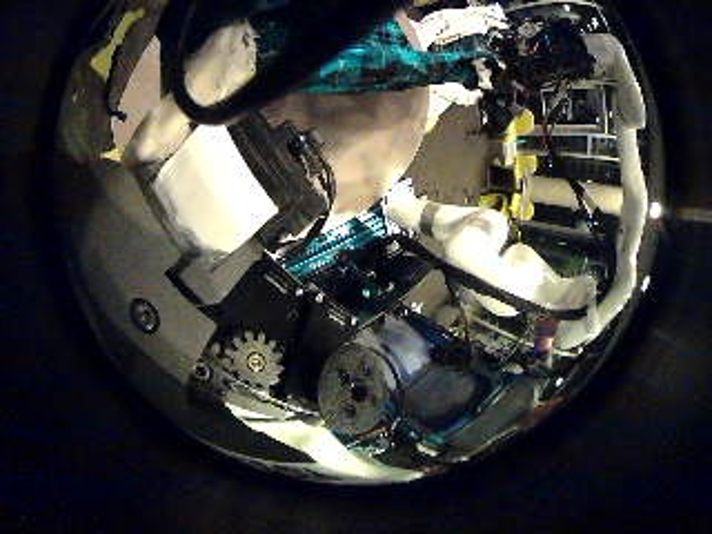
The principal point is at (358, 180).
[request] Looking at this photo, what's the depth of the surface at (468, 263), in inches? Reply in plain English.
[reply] In camera coordinates, the surface at (468, 263) has a depth of 9.8 in.
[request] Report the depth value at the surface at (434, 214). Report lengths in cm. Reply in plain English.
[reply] Seen from the camera, the surface at (434, 214) lies at a depth of 38.5 cm.
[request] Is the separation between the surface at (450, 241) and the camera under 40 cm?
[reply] yep
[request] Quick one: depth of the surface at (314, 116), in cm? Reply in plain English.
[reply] The surface at (314, 116) has a depth from the camera of 33.0 cm.
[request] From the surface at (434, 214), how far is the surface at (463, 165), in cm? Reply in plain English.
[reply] The surface at (434, 214) and the surface at (463, 165) are 202.9 cm apart.
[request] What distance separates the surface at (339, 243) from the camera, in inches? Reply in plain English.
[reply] The surface at (339, 243) sits 17.8 in from the camera.
